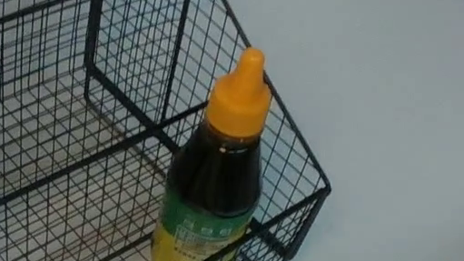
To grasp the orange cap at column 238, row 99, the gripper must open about 3.0 cm.
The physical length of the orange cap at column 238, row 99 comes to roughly 4.7 cm.
